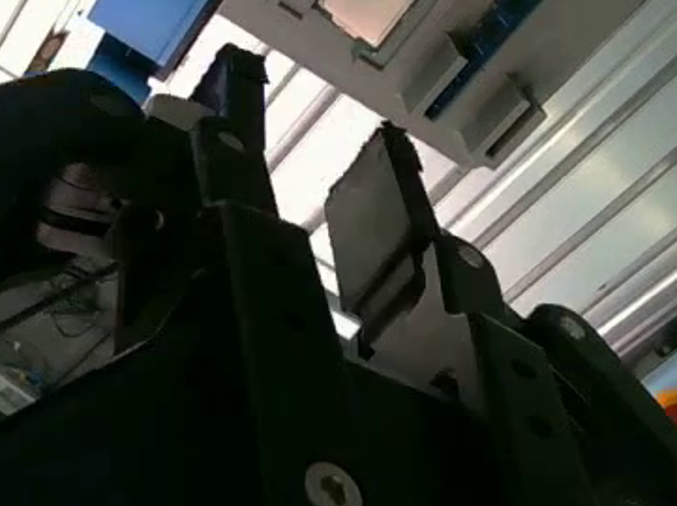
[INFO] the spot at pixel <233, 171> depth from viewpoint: 109 mm
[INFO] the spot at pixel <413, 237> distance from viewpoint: 128 mm
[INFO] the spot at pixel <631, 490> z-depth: 105 mm
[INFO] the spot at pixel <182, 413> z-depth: 75 mm
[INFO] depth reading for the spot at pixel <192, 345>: 83 mm
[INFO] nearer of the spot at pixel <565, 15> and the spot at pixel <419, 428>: the spot at pixel <419, 428>
